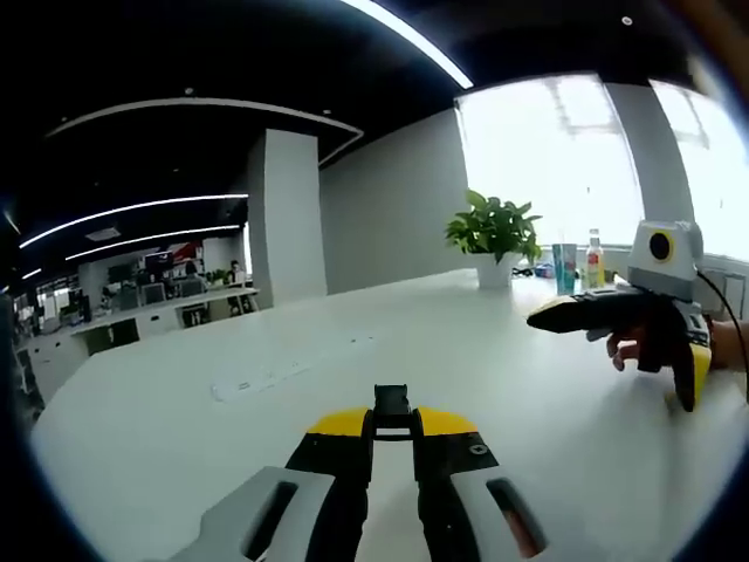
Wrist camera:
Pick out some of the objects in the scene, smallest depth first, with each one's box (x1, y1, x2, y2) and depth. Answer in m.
plastic drink bottle: [584, 228, 605, 289], 0.575 m
teal cup: [552, 244, 577, 295], 0.620 m
potted green plant: [446, 190, 541, 288], 0.770 m
computer monitor: [179, 279, 205, 297], 2.850 m
potted green plant: [209, 268, 229, 285], 3.992 m

